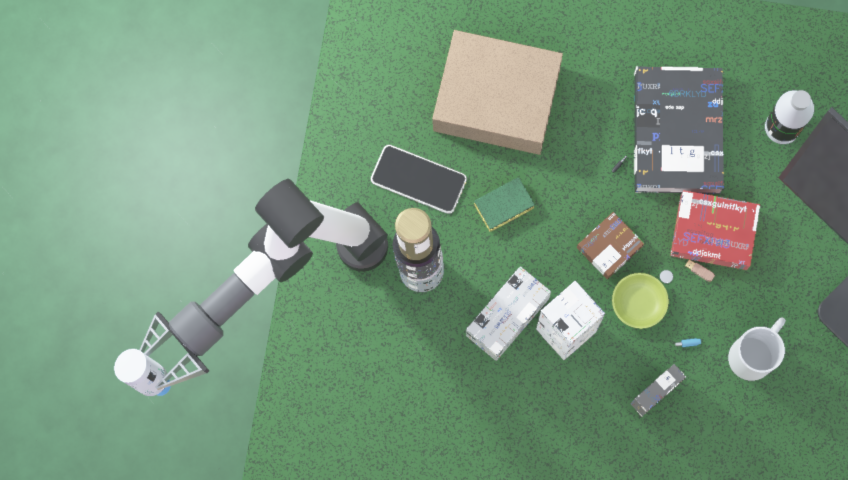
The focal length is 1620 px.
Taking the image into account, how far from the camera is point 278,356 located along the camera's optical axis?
2.714 m

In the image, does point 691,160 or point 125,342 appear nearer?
point 691,160

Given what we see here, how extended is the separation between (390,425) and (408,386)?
0.071 m

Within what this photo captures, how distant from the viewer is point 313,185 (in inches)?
109.28

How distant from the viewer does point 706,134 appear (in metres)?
2.741

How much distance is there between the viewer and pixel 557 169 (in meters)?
2.770

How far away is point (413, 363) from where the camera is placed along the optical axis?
270.6 cm

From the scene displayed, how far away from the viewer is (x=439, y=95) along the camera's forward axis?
2726 millimetres

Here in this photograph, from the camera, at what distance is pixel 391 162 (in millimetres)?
2772

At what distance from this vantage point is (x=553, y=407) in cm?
268.4

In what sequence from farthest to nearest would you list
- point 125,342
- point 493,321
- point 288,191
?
point 125,342 > point 493,321 > point 288,191

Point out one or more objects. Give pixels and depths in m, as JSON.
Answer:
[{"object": "box", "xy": [610, 245], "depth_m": 2.710}]

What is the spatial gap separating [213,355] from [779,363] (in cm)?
124.1

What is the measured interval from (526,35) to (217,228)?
89.0 centimetres

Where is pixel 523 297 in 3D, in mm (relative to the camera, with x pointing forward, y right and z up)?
(2654, 163, -94)

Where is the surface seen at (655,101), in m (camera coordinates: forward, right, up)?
(2.755, 0.393, 0.235)

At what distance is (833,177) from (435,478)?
803 millimetres

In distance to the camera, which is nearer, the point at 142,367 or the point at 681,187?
the point at 142,367
